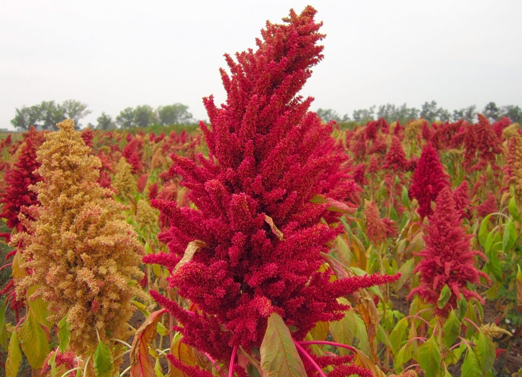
the green leaf near x=33, y=341 to the pink stem near x=328, y=343 straight line: 54.7 centimetres
extra depth of the green leaf near x=33, y=341 over the red-tinged leaf near x=369, y=320: 22.2 centimetres
the pink stem near x=328, y=343 z-depth: 65.8 centimetres
